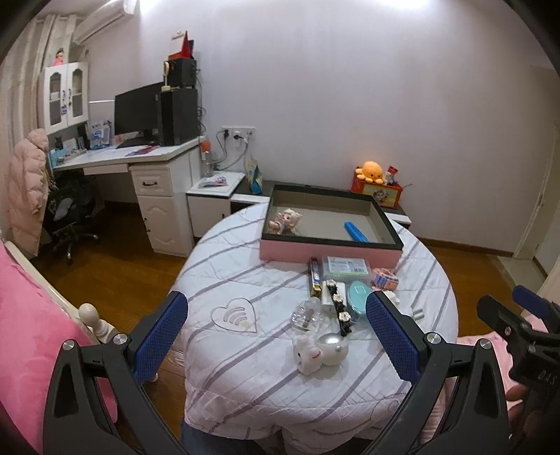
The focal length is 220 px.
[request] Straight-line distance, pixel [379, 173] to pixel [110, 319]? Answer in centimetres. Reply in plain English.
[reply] From pixel [379, 173] to pixel [110, 319] it is 188.6 centimetres.
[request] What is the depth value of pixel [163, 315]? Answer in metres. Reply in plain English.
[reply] Pixel [163, 315] sits 0.081 metres from the camera.
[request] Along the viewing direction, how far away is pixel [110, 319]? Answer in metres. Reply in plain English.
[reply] The distance between the lens and pixel [110, 319] is 0.907 metres.
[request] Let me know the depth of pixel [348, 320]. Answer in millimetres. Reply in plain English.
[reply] From where the picture was taken, pixel [348, 320] is about 268 millimetres away.
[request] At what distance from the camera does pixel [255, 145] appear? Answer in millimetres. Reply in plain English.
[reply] Pixel [255, 145] has a depth from the camera of 1443 millimetres.
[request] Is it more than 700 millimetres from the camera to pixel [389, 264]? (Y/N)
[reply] N
